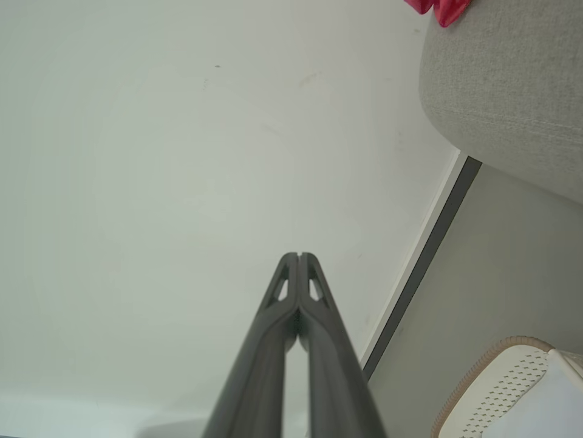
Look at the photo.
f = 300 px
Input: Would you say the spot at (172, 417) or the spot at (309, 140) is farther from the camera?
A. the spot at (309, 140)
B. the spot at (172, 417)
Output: B
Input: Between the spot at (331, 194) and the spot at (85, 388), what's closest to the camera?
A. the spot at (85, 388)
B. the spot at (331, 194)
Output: B
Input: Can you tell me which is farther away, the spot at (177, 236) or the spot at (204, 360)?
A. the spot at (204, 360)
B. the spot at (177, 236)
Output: A
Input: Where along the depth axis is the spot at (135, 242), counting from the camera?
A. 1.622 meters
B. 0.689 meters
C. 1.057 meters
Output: B
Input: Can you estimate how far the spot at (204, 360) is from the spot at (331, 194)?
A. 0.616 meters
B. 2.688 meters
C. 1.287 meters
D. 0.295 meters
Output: A
